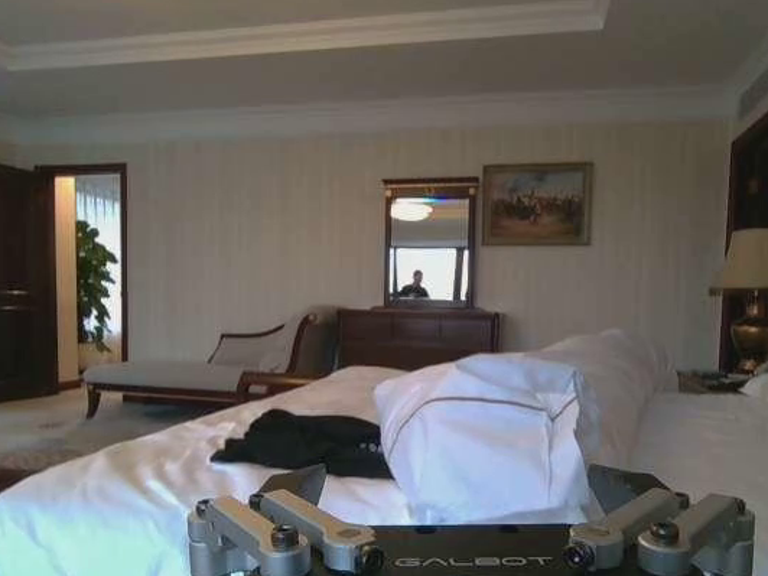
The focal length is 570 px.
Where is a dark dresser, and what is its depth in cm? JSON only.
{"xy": [402, 338], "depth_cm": 396.3}
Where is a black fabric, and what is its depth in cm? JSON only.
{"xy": [280, 439], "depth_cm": 101.0}
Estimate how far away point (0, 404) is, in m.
4.574
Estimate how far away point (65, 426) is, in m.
3.895
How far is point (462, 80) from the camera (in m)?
3.880
